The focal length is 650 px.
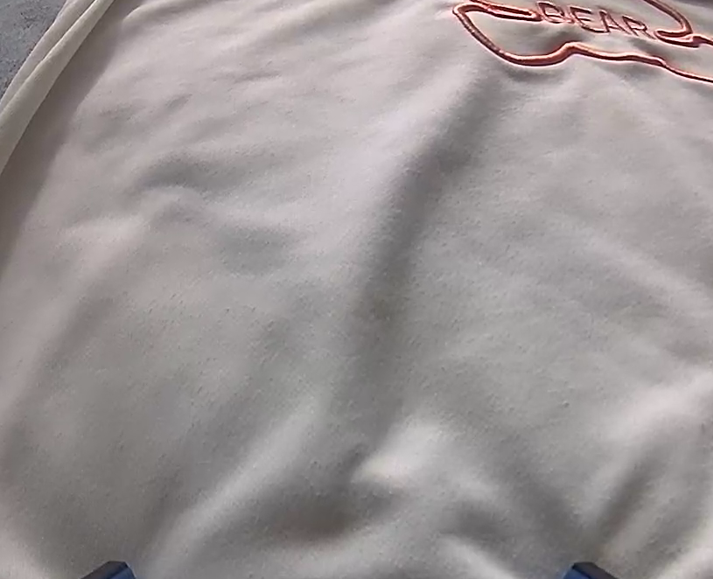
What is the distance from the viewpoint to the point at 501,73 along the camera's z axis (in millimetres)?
233

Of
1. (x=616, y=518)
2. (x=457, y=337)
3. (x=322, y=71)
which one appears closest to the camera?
(x=616, y=518)

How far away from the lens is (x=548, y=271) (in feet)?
0.593

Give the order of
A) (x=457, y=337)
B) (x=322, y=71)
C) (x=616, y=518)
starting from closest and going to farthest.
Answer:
(x=616, y=518), (x=457, y=337), (x=322, y=71)

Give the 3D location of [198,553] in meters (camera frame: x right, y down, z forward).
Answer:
(-0.036, 0.058, 0.135)

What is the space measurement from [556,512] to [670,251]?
95 mm

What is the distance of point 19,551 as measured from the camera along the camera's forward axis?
13.2cm

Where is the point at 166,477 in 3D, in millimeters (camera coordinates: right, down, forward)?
(-45, 43, 144)

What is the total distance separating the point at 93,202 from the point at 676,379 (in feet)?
0.590

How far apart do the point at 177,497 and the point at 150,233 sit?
0.080 metres

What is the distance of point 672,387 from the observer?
0.525ft

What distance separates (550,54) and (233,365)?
17.9 cm

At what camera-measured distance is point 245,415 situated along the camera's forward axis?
0.154 m

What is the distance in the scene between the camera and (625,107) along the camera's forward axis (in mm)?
228

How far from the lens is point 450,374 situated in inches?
6.33

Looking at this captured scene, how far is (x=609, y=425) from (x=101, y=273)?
0.144m

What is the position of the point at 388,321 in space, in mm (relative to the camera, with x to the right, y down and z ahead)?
(8, 8, 168)

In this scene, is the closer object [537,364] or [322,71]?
[537,364]

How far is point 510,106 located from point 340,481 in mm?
147

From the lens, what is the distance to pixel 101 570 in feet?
0.395

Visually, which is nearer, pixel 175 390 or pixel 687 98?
pixel 175 390

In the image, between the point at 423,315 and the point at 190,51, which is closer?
the point at 423,315

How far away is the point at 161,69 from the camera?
23.3cm
